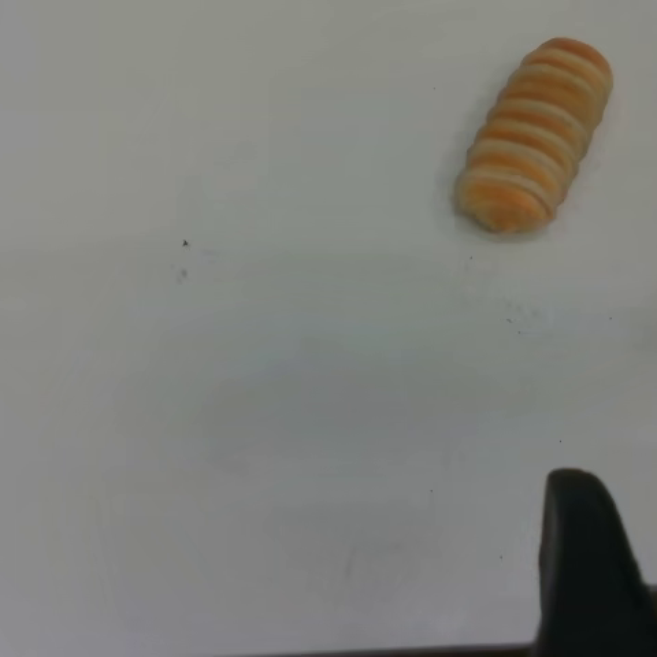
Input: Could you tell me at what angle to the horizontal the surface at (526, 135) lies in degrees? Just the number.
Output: 9
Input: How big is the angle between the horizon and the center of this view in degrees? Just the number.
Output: 62
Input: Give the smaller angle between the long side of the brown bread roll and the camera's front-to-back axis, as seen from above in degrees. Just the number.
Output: 29
